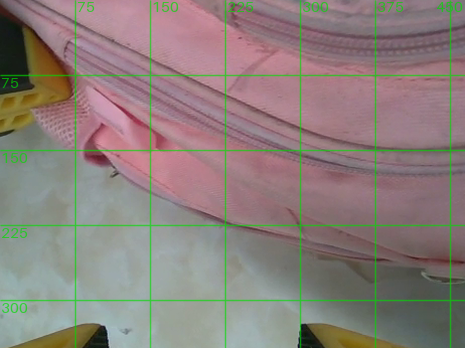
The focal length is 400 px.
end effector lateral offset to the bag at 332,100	Right 3.9 cm.
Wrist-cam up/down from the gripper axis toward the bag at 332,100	Up.
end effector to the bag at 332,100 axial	5.0 cm.
